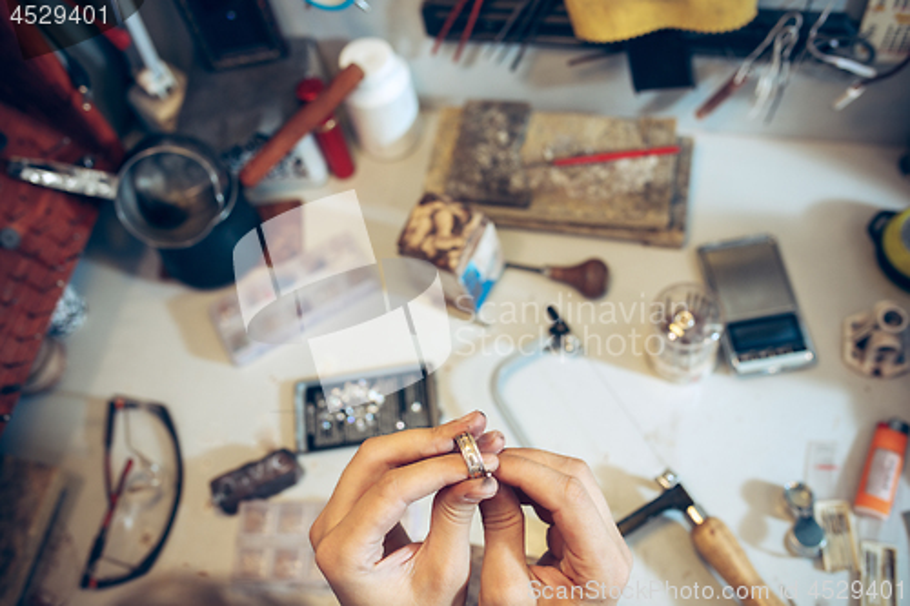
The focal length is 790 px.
longest extent of the eyeglasses: 143 mm
dist the eyeglasses @ (135,492) to the wooden handled tool @ (301,124): 316 mm
the white plastic jar grasp width: 61 mm
length of the black electronic device @ (363,408): 107 mm
the wooden handled tool @ (301,124) depth estimate: 633 mm
the black electronic device @ (363,408) depth (from camera): 599 mm
